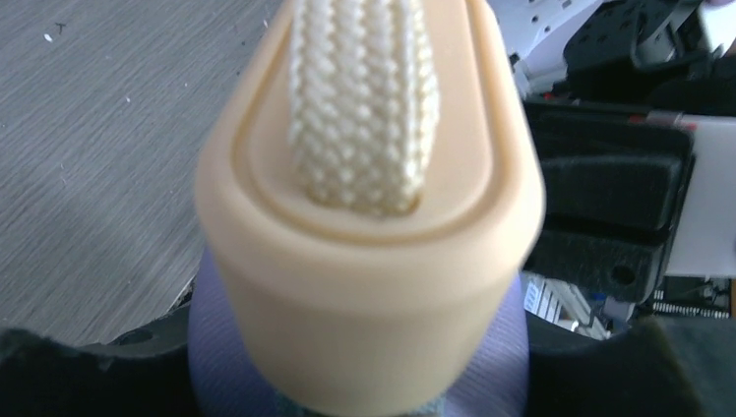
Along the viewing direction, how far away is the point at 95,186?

30.5 centimeters.

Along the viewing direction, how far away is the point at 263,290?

5.1 centimeters.

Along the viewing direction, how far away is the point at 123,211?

31.6 centimeters.

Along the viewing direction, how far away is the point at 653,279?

14.6 centimeters.

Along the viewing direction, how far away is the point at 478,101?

6.7 centimeters.

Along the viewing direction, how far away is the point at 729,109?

18.4 centimeters.

